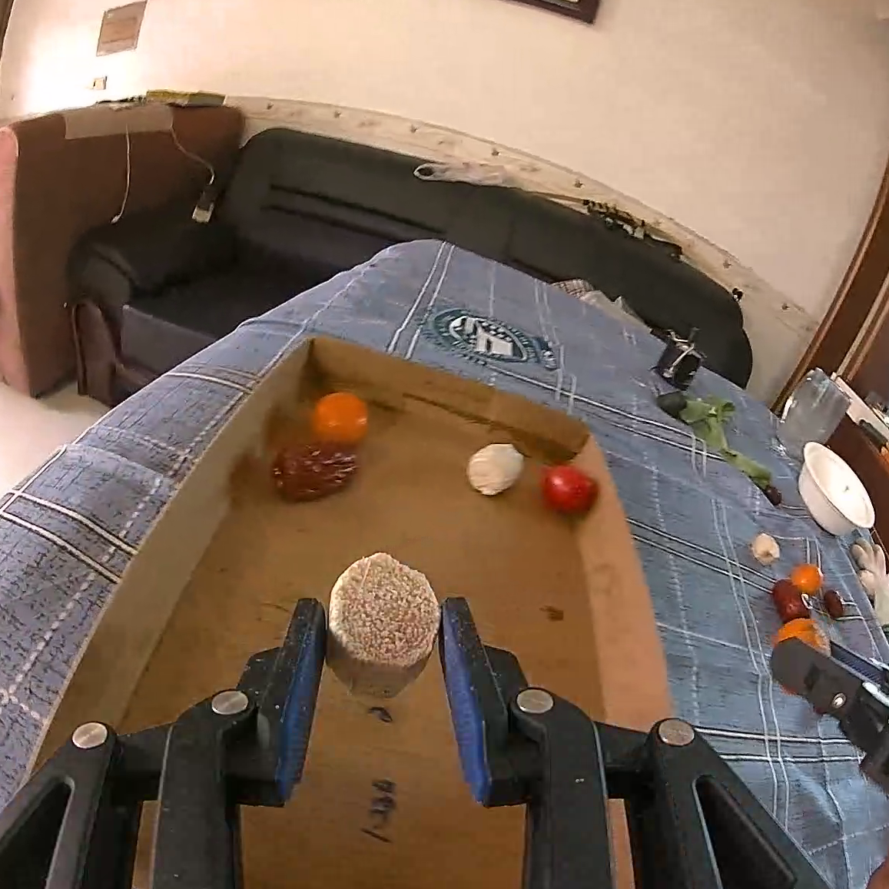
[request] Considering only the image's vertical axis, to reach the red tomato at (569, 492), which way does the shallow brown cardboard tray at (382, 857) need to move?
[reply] up
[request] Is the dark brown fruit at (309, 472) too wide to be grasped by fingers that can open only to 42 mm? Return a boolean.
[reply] False
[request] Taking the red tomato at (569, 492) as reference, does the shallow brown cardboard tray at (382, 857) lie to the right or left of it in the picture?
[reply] left
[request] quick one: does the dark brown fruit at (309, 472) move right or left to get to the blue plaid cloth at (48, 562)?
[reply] left
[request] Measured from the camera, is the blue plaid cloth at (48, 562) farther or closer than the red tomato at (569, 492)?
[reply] closer
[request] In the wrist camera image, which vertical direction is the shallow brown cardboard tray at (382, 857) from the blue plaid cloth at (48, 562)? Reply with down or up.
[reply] down
